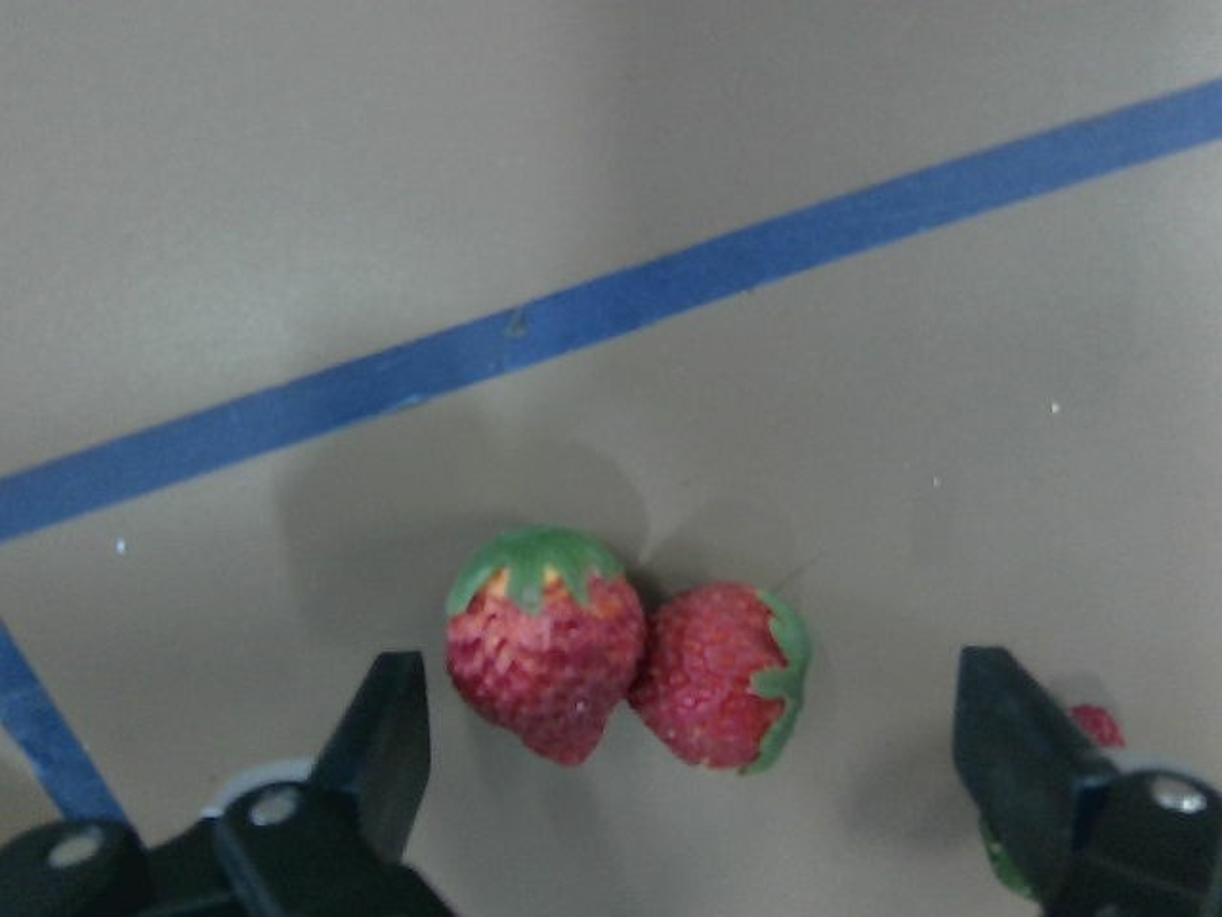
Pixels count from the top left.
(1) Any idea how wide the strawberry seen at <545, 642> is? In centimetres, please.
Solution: 3.2 cm
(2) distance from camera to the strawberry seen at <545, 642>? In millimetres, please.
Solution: 134 mm
